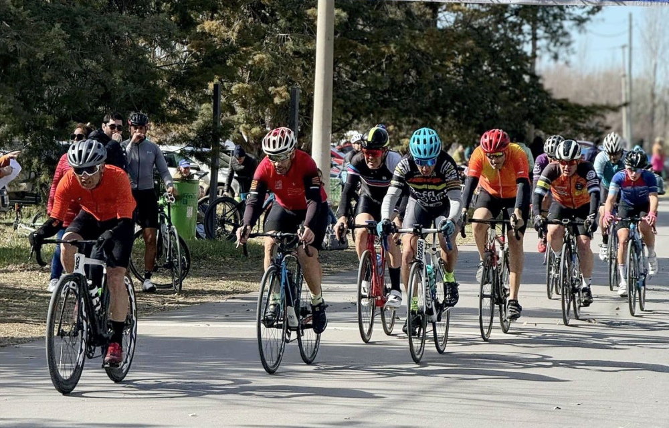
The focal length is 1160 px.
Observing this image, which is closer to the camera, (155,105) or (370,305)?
(370,305)

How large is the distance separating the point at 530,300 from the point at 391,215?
439 centimetres

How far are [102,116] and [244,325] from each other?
5.29 m

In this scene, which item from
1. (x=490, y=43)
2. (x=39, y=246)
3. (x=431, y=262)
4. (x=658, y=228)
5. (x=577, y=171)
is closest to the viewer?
(x=39, y=246)

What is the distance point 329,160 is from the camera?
19.0 m

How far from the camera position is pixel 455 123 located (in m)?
32.4

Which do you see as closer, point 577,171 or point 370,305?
point 370,305

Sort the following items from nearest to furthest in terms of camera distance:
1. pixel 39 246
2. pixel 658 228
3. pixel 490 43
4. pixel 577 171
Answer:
pixel 39 246 < pixel 577 171 < pixel 658 228 < pixel 490 43

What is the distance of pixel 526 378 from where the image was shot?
9055 mm

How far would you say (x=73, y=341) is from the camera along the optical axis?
8.08m

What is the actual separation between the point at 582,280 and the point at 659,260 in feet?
24.1

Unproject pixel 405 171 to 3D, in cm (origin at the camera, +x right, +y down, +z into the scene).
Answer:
(64, -39, 1050)

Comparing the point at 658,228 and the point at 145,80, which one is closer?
the point at 145,80

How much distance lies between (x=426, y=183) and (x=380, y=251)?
831mm

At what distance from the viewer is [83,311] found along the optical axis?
815 cm

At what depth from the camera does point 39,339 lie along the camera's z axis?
1048 centimetres

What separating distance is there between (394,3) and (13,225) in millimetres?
12856

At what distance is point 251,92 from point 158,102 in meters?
9.93

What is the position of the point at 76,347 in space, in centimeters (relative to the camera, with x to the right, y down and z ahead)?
(-181, 94, 812)

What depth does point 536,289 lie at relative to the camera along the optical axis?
50.0ft

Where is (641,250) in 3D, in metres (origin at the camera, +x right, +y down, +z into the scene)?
(3.53, 0.42, 13.31)

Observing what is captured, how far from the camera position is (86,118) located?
15.4m

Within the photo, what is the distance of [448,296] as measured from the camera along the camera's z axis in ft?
33.7
